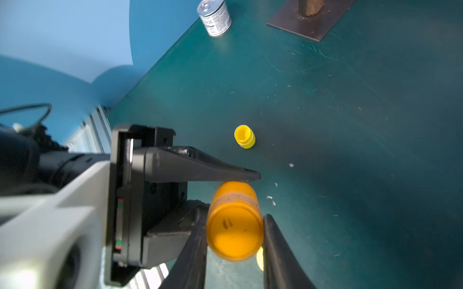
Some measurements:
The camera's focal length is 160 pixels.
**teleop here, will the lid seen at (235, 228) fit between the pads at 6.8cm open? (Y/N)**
Y.

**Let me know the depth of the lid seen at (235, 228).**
Approx. 8.4cm.

